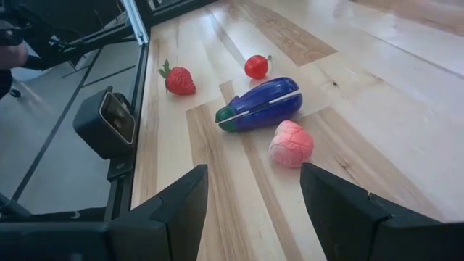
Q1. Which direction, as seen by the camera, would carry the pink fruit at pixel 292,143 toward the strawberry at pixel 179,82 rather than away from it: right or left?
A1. left

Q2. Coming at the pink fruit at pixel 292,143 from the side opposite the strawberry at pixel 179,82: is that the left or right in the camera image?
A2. right

